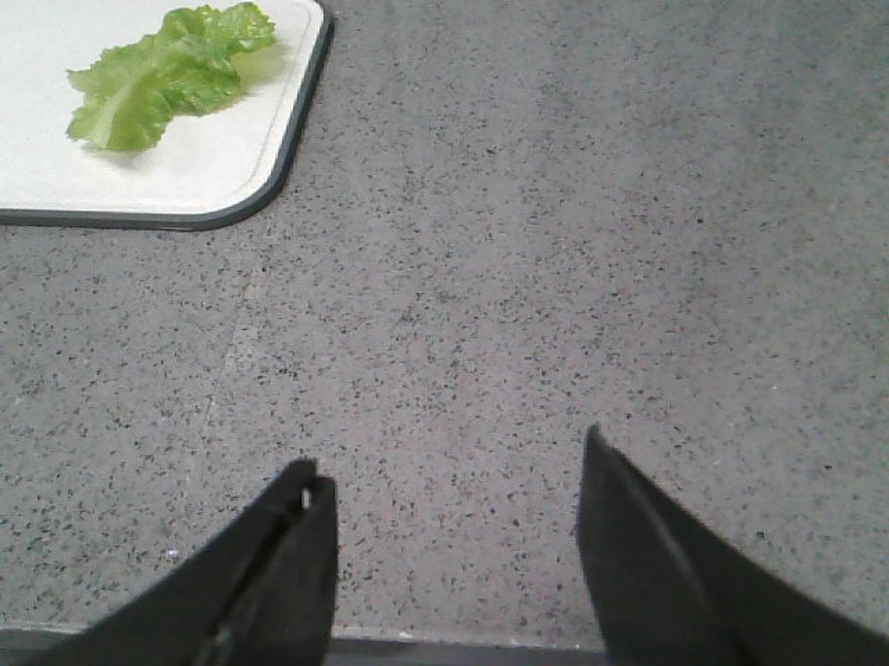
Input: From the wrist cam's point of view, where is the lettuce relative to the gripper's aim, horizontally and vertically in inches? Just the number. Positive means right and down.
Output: (-6.7, -2.5)
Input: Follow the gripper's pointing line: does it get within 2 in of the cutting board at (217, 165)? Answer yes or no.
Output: No
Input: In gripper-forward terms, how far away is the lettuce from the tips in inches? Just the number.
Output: 14.0
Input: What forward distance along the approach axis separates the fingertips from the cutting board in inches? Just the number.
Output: 11.9
